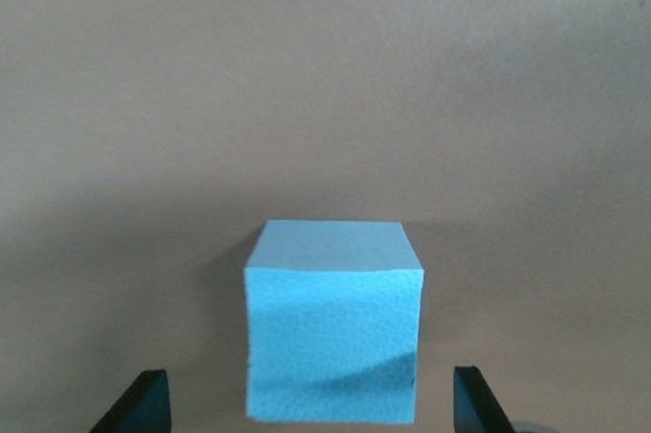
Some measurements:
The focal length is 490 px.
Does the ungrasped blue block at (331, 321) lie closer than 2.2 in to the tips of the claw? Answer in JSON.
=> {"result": true}
